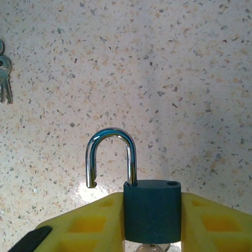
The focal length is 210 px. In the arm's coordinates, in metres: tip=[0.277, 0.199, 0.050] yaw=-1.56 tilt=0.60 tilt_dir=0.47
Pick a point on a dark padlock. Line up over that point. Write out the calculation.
Dark padlock: at (151, 220)
Spot straight below the gripper: (153, 203)
Offset right in the image ≈ 0.004 m
Offset up in the image ≈ -0.002 m
Image right, in the arm's axes = (cos(yaw), sin(yaw)) = (cos(-1.56), sin(-1.56)) = (0.011, -1.000)
Image up, in the arm's axes = (-sin(yaw), cos(yaw)) = (1.000, 0.011)
Move = offset right · image right + offset up · image up = 0.004 · (0.011, -1.000) + (-0.002) · (1.000, 0.011) = (-0.002, -0.004) m
New position = tip + move = (0.277, 0.199) + (-0.002, -0.004) = (0.275, 0.195) m
Length of the move = √((-0.002)² + (-0.004)²) = 0.004 m
Lined up to begin with (within 0.02 m)? 0.004 < 0.02, so yes
